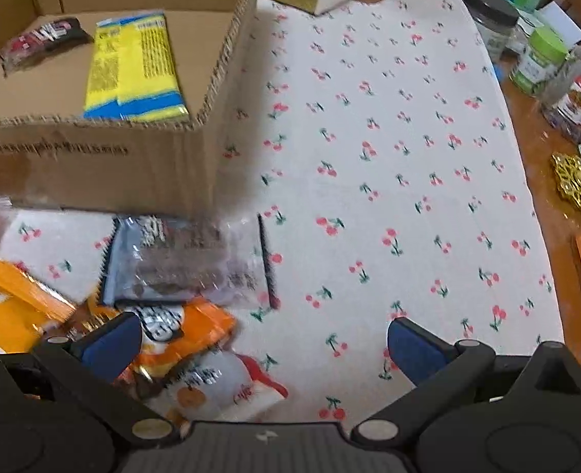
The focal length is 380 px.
**For this image, is the box near (64, 165) less than 0.4 meters away from the camera?**
yes

**Guess how far the surface at (380, 124) is from the lens.**
roughly 0.293 meters

**I'm wondering how far the yellow-blue packet near (133, 67) is from the orange pack near (197, 325).**
roughly 0.188 meters

**Which one is farther, camera-wise: the surface at (59, 307) or the yellow-blue packet near (133, 67)?**
the yellow-blue packet near (133, 67)

**Is the separation between the surface at (416, 29) and the camera under 0.2 meters?**
no

**Need depth of the orange pack near (197, 325) from the camera.**
roughly 0.184 meters

